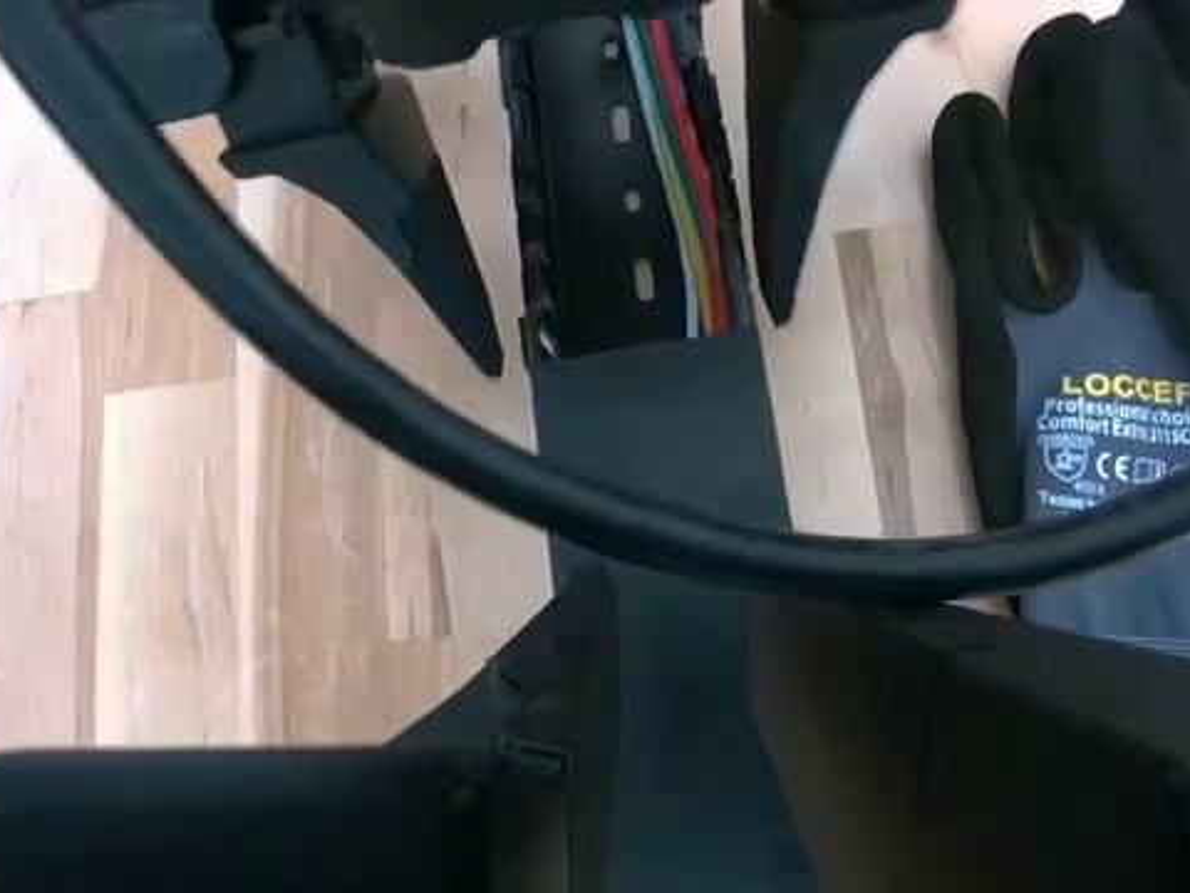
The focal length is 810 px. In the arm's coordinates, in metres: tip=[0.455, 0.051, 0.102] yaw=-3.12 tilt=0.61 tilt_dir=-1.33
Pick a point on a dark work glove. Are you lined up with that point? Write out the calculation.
Dark work glove: at (1121, 373)
Where the gripper would land, going straight down: (679, 593)
Gap right in the picture ~ 0.104 m
Gap up in the picture ~ 0.058 m
Picture right, in the arm's axes = (cos(yaw), sin(yaw)) = (cos(-3.12), sin(-3.12)) = (-1.000, -0.022)
Picture up, in the arm's axes = (-sin(yaw), cos(yaw)) = (0.022, -1.000)
Move = gap right * picture right + gap up * picture up = 0.104 * (-1.000, -0.022) + 0.058 * (0.022, -1.000) = (-0.103, -0.060) m
Goal = tip + move = (0.455, 0.051) + (-0.103, -0.060) = (0.352, -0.009) m
Distance to move = sqrt((-0.103)**2 + (-0.060)**2) = 0.119 m
Lined up (within 0.02 m)? 0.119 >= 0.02, so no
